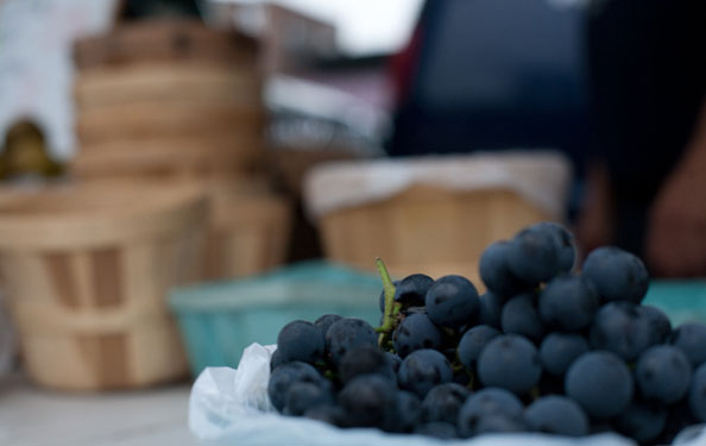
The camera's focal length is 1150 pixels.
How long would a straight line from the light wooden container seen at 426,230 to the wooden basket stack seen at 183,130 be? 27.8 cm.
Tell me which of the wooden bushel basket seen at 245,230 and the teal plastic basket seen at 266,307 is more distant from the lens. The wooden bushel basket.
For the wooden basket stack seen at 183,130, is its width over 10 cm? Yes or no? Yes.
